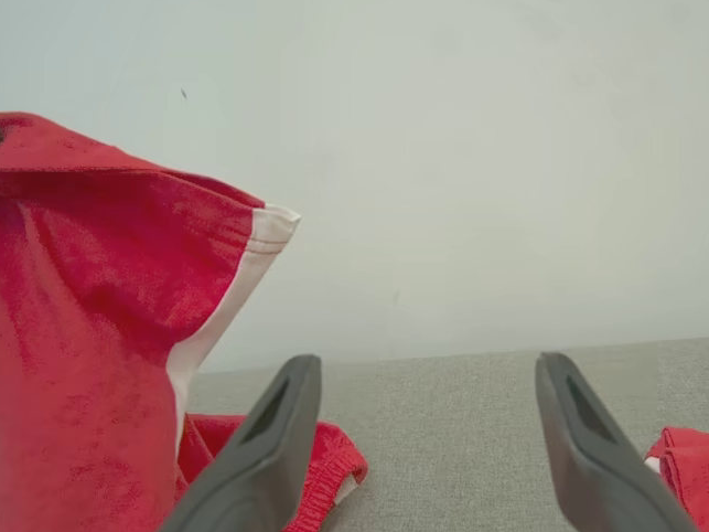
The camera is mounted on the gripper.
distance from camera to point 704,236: 50.7 cm
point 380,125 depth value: 55.1 cm
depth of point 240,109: 58.0 cm
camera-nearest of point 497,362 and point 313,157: point 497,362
